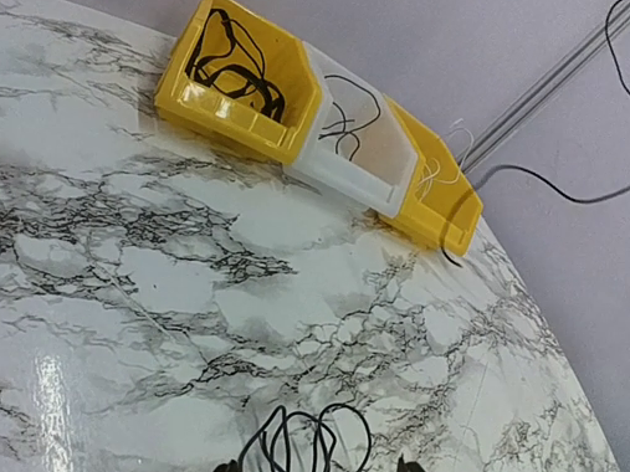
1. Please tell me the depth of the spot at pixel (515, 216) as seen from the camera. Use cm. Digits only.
77.5
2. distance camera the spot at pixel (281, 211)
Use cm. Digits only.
33.4
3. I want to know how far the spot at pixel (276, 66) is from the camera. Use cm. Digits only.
42.7
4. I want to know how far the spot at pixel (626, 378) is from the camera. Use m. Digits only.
0.551
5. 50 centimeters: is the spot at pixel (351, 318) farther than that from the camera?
no
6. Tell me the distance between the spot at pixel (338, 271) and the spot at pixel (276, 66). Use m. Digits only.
0.240
